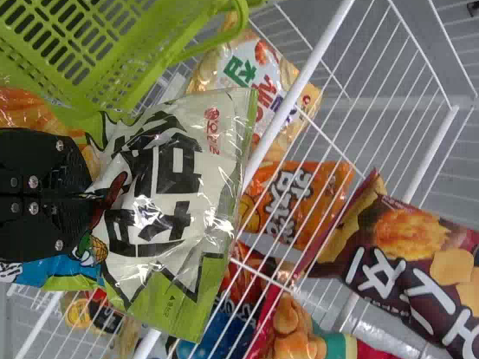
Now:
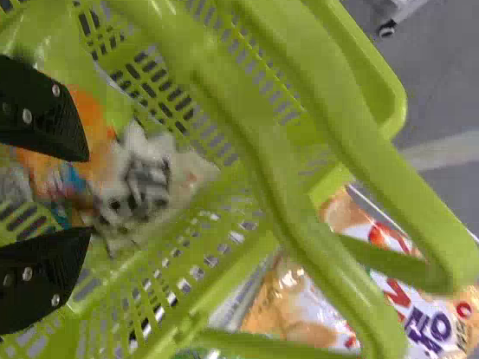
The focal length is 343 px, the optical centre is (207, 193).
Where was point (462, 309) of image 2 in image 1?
[306, 99]
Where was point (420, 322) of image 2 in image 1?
[280, 102]
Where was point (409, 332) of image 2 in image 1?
[274, 109]
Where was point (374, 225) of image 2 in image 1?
[258, 42]
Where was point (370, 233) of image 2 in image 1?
[256, 47]
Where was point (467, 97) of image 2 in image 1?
out of view
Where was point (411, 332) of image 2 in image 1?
[275, 109]
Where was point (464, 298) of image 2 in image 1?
[308, 93]
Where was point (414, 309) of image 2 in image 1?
[278, 95]
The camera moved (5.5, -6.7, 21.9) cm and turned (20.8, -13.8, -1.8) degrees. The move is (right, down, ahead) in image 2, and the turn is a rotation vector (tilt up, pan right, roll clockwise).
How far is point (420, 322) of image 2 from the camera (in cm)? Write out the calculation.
In image 1: (280, 102)
Lens distortion: small
With the camera's turn undone = (280, 102) rotated by (-20.8, 13.8, 1.8) degrees = (371, 231)
Shift in y = 231 - 322 = -91 px
Pixels from centre = 231 - 193 = 38 px
Depth = (focal length * move down - pixels from centre * move ahead) / shift = (343 * (-6.7) - 38 * 21.9) / (-91) = (-2298.1 - 832.2) / (-91) = -3130.3 / (-91) = 34.4 cm
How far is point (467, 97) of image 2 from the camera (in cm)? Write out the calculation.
In image 1: out of view, so can't triangulate
Depth ~ 131.0 cm
